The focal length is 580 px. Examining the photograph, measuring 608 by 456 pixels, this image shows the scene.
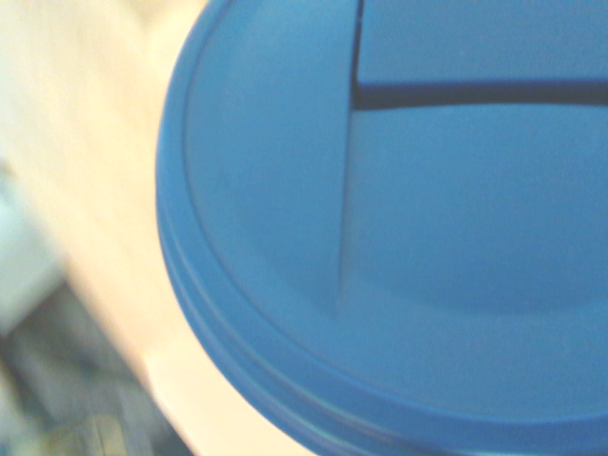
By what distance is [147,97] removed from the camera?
1.468 ft

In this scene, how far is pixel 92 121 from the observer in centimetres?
44.9

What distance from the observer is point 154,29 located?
464 mm

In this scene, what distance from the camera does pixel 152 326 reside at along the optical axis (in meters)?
0.40

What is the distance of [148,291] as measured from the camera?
0.41 metres

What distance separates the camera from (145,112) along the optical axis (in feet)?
1.46

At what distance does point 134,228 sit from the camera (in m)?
0.42

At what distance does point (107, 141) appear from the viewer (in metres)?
0.44
